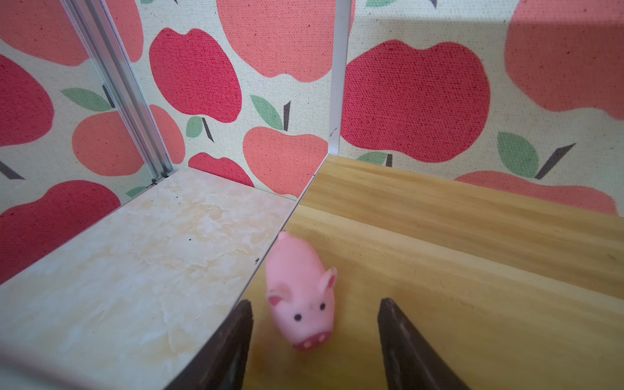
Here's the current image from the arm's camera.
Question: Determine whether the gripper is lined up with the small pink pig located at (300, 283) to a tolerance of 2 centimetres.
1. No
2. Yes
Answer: 2.

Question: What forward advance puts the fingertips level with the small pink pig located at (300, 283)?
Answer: 0.007 metres

